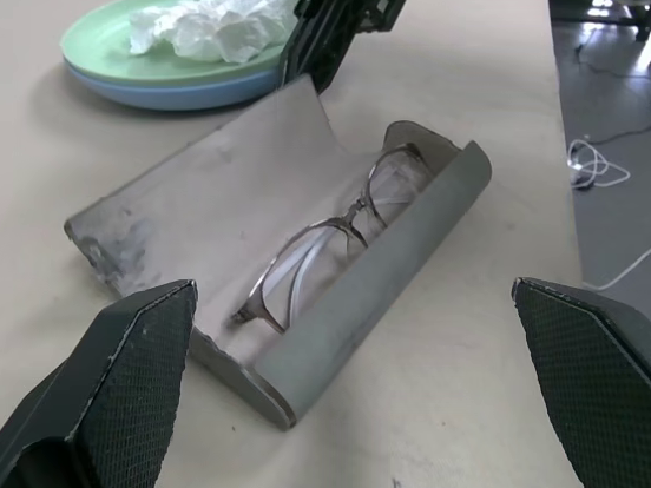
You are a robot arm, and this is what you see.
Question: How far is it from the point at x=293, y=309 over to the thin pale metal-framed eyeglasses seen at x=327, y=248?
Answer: 3.6cm

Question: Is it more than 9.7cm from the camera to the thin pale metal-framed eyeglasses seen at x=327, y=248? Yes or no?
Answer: Yes

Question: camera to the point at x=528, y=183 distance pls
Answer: 25.3cm

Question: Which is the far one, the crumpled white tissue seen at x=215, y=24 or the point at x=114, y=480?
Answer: The crumpled white tissue seen at x=215, y=24

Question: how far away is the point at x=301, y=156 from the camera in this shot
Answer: 23.8cm

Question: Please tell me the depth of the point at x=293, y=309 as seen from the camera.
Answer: 18.6cm

